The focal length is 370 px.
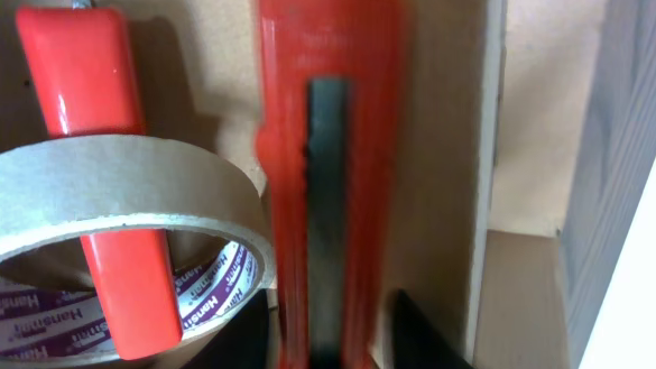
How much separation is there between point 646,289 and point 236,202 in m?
0.451

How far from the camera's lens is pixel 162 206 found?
0.088 metres

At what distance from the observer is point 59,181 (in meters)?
0.083

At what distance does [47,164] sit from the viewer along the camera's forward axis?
8.5cm

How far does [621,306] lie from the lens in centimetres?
40.0

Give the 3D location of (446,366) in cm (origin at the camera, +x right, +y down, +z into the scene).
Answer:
(1.9, 2.9, 5.9)

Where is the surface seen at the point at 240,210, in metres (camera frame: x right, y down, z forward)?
(-0.025, 0.007, 0.102)

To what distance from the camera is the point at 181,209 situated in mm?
91

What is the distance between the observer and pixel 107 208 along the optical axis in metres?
0.084

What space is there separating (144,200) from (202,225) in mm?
15

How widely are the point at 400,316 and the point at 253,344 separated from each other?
0.031 meters

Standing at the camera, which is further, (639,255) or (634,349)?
(634,349)

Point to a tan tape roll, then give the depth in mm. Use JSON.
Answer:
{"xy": [100, 185], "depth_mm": 85}

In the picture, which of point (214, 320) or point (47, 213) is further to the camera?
point (214, 320)

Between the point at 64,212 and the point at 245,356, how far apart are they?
2.04 inches

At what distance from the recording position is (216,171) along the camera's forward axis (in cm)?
10.2

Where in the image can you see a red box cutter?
(331, 146)

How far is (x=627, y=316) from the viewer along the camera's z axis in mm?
400

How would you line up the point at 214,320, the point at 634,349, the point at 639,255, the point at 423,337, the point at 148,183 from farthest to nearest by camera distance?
1. the point at 634,349
2. the point at 639,255
3. the point at 214,320
4. the point at 148,183
5. the point at 423,337
